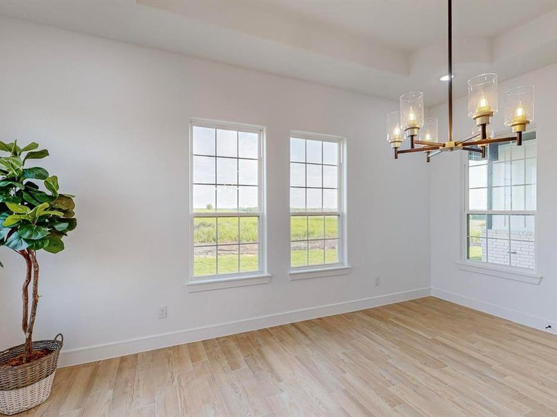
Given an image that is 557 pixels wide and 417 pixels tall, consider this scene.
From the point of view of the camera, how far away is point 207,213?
10.2ft

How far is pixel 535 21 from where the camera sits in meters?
2.90

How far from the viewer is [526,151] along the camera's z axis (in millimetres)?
3563

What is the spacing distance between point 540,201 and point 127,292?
4.64 meters

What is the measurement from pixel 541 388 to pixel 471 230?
2.31 meters

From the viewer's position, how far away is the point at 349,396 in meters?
2.13

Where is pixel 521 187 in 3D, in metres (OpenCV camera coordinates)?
(2.99, -0.25, 3.62)

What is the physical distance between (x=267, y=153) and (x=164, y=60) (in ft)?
4.71

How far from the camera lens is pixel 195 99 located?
2.97 meters

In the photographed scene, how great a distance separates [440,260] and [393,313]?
1.31 m

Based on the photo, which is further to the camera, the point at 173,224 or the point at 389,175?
the point at 389,175

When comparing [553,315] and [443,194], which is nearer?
[553,315]

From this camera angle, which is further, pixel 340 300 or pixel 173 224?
pixel 340 300

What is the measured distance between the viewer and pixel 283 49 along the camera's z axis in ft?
9.40

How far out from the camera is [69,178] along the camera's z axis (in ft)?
8.06

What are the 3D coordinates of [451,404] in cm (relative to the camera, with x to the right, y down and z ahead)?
(123, 140, 207)

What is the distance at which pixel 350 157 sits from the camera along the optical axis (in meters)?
3.88

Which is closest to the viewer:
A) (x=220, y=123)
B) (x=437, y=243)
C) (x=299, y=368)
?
(x=299, y=368)

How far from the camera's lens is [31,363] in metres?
1.91

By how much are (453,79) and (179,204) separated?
3640mm

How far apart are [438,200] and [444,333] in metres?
2.07

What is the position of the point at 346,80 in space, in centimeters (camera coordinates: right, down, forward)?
(85, -161, 360)

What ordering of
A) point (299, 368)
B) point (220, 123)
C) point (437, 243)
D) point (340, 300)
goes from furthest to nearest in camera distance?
point (437, 243) → point (340, 300) → point (220, 123) → point (299, 368)
